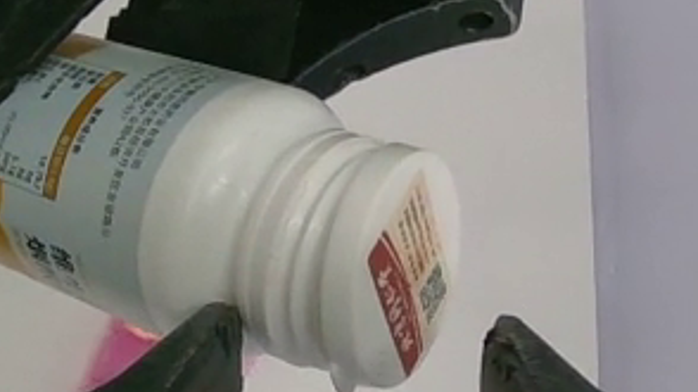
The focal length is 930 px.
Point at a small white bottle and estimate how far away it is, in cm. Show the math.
Location: (150, 184)
Edges: (152, 328), (234, 75)
Size in pixels = sqrt((234 - 152)^2 + (328 - 75)^2) = 266 px
Physical size: about 4.4 cm
Depth = focal length * physical size / size in pixels = 930 * 4.4 / 266 = 15.4 cm
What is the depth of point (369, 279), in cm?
14.0
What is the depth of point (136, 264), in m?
0.149
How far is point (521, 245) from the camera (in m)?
0.748
